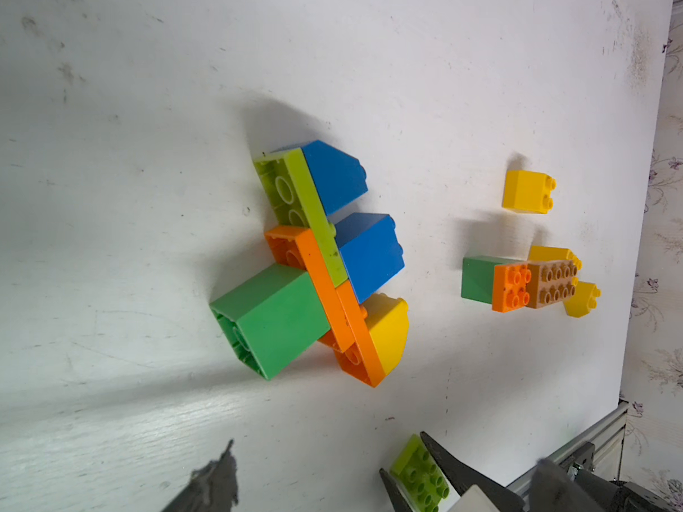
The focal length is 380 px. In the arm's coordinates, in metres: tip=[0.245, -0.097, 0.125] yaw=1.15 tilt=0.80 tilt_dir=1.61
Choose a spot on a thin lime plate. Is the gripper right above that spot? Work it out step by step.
Thin lime plate: at (420, 483)
Going straight down, the gripper lands at: (215, 352)
Error right in the image ≈ 0.136 m
Error up in the image ≈ -0.128 m
Image right, in the arm's axes = (cos(yaw), sin(yaw)) = (cos(1.15), sin(1.15)) = (0.408, 0.913)
Image up, in the arm's axes = (-sin(yaw), cos(yaw)) = (-0.913, 0.408)
Move = error right × image right + error up × image up = 0.136 × (0.408, 0.913) + (-0.128) × (-0.913, 0.408) = (0.172, 0.072) m
New position = tip + move = (0.245, -0.097) + (0.172, 0.072) = (0.417, -0.025) m
Distance to move = √(0.172² + 0.072²) = 0.186 m
Lined up (within 0.02 m)? 0.186 ≥ 0.02, so no
